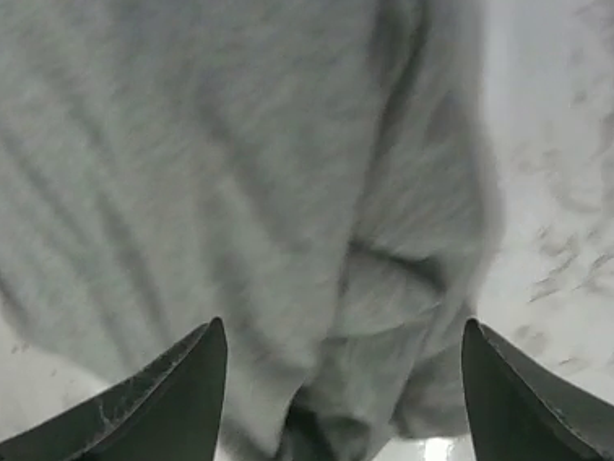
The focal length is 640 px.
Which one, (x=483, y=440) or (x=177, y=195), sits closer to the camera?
(x=483, y=440)

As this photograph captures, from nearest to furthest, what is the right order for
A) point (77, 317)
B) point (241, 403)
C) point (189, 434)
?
1. point (189, 434)
2. point (241, 403)
3. point (77, 317)

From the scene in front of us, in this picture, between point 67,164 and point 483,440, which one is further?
point 67,164

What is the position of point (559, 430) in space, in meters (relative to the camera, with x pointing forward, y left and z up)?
(0.082, -0.034, -0.027)

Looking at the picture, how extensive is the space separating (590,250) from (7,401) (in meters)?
0.424

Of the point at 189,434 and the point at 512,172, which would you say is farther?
the point at 512,172

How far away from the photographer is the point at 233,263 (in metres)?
0.219

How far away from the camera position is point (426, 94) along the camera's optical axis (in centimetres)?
20.0

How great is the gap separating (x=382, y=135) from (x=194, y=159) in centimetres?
6.3

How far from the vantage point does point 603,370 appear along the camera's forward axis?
0.224 m

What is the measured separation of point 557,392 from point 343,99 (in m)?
0.114

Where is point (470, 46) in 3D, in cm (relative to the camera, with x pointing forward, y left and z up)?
(20.9, -5.4, 6.1)

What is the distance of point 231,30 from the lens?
0.650 feet

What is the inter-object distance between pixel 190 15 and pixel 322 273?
3.59 inches

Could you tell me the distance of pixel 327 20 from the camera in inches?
7.33

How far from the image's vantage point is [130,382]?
0.109 m

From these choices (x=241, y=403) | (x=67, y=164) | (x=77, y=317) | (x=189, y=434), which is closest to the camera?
(x=189, y=434)

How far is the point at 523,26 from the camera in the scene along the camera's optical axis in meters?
0.198

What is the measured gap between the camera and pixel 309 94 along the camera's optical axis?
0.190 metres

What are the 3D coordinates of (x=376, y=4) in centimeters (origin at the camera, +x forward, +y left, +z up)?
(18.5, -2.0, 6.6)

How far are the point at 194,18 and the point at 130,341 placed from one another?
0.148m

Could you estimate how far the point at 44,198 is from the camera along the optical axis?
28.3cm
